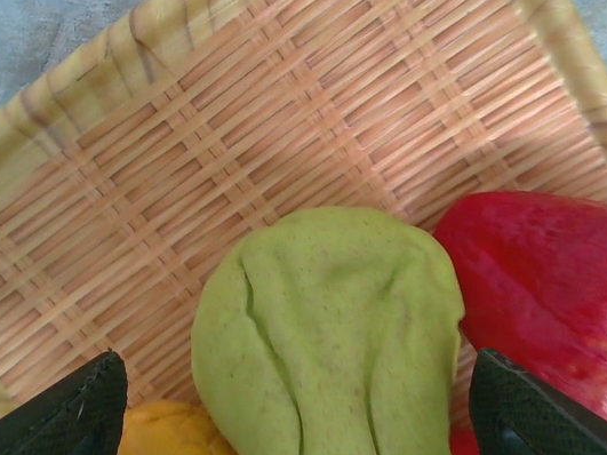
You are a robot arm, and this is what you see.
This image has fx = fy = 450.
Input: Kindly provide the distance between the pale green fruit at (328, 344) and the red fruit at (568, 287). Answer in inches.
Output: Around 2.2 in
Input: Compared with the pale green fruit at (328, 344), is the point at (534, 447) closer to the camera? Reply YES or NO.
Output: YES
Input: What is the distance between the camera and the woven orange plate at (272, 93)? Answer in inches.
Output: Around 4.9 in
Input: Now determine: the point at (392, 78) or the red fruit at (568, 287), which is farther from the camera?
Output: The point at (392, 78)
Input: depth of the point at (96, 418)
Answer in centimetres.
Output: Around 8.1 cm
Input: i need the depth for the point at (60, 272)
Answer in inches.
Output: Around 5.0 in
